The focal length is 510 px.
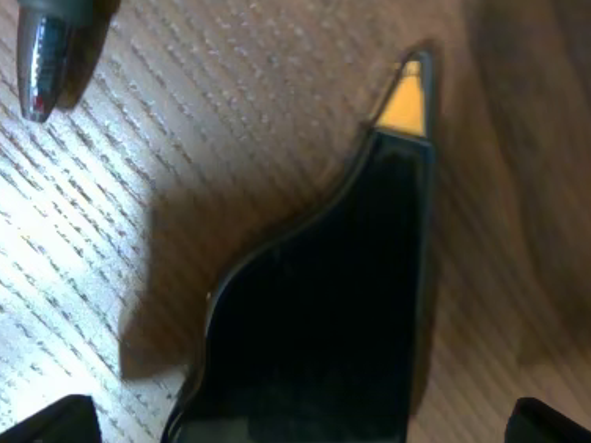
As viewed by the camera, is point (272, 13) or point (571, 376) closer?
point (272, 13)

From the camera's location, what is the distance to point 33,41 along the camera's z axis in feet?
0.27

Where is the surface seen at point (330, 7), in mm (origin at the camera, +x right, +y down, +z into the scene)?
(6, -37, 89)

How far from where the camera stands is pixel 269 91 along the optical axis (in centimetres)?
9.2

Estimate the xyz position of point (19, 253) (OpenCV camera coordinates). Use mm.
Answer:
(-53, 6, 97)

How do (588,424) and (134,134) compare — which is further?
(588,424)

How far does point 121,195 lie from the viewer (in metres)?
0.10

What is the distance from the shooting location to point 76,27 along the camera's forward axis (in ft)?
0.27

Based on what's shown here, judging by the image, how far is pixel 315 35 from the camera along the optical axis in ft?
0.29

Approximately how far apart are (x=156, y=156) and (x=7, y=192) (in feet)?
0.09

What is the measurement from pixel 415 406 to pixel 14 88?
0.10 metres

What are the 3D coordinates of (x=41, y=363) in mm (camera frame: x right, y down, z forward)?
(-52, 29, 103)

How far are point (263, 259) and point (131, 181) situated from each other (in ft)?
0.10

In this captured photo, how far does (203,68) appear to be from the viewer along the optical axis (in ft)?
0.30

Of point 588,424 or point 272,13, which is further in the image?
point 588,424

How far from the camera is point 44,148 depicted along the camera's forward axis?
93 mm

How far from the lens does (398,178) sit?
85 mm

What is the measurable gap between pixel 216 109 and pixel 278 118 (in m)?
0.01

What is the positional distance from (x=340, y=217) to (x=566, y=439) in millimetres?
49

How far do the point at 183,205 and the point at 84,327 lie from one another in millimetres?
33

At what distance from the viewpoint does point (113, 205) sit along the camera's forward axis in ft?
0.31
